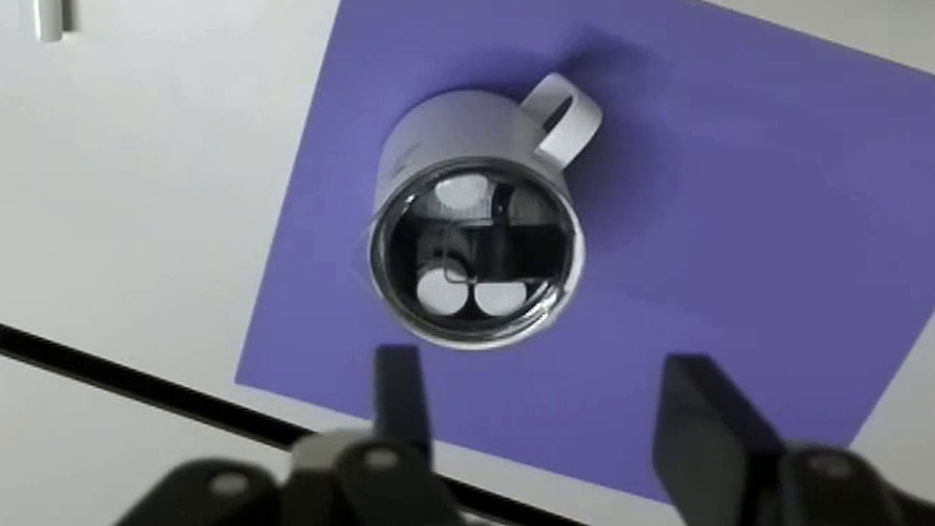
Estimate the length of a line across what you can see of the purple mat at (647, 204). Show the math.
Actual size ≈ 25.7 cm
Edges: (563, 473), (711, 6)
Apparent size = sqrt((711 - 563)^2 + (473 - 6)^2) = 490 px
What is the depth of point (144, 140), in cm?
49.4
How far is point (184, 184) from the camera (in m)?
0.504
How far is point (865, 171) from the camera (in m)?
0.478
